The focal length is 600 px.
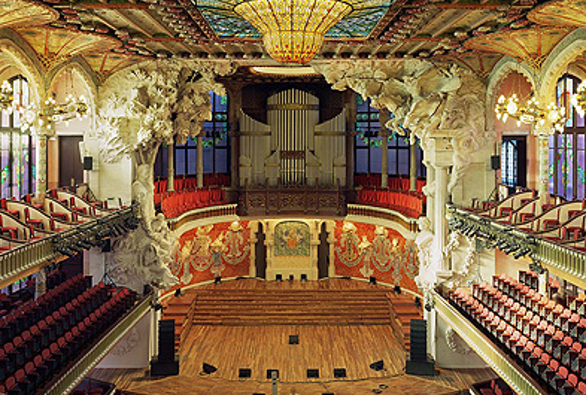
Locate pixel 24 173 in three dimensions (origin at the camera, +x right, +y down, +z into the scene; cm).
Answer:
(-1121, -102, 2521)

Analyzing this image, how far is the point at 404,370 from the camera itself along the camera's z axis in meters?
19.6

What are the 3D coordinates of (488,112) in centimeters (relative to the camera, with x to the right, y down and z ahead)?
(668, -291, 2044)

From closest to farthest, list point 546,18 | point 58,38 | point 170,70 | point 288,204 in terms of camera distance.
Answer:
1. point 546,18
2. point 58,38
3. point 170,70
4. point 288,204

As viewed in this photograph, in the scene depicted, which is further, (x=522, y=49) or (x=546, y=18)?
(x=522, y=49)

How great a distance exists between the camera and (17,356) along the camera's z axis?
13.0 meters

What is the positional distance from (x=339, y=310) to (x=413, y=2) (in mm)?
15665

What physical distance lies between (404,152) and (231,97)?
27.3ft

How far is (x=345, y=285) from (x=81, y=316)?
13.1 metres

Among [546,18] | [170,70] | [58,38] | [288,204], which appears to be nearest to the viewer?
[546,18]

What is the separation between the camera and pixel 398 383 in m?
18.5

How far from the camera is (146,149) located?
21.8 meters

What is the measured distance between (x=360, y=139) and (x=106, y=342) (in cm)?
1529

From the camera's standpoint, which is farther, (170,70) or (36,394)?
(170,70)

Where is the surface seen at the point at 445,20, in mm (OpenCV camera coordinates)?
(3448, -4026, 13438)

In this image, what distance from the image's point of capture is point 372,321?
23732mm

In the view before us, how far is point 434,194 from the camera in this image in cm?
2180

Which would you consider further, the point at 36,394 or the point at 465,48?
the point at 465,48

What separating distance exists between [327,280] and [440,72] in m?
11.7

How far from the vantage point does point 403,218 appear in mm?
24267

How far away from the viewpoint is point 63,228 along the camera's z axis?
16.6 metres

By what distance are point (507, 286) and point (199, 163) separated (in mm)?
14394

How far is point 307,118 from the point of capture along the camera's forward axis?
89.6 ft
